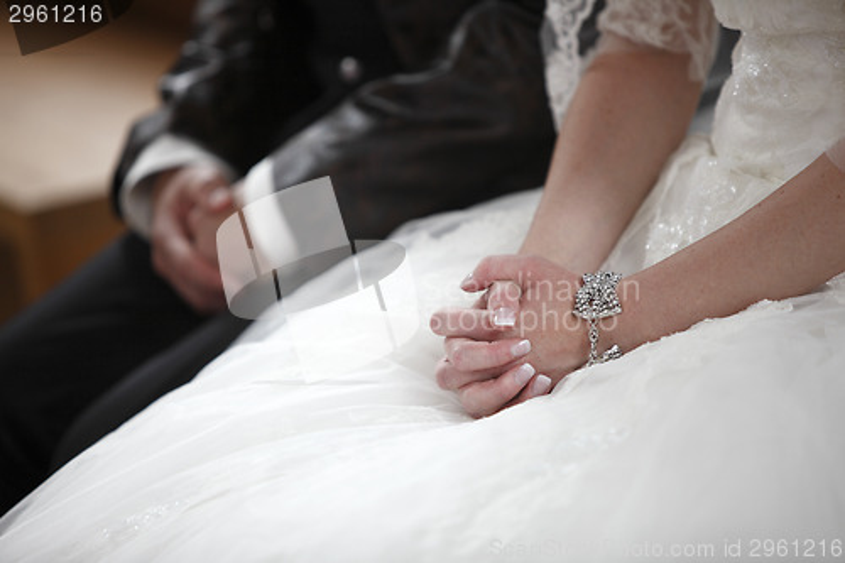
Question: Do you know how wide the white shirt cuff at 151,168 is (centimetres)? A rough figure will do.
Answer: 8

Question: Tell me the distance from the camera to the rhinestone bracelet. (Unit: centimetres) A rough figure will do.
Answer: 70

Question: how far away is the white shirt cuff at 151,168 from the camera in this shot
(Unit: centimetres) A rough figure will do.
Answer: 111

